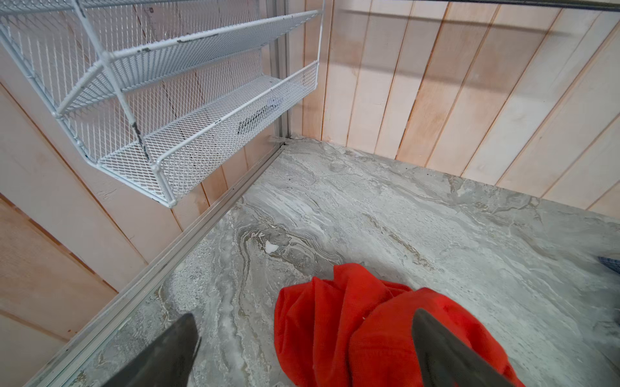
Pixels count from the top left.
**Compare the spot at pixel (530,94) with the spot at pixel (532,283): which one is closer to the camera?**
spot at pixel (532,283)

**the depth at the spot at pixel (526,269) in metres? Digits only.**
0.303

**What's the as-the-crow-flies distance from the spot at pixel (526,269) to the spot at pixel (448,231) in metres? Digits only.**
0.102

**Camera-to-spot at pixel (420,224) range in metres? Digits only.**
0.355

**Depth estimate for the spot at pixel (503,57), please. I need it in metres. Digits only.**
0.344

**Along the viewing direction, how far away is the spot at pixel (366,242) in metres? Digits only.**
0.330

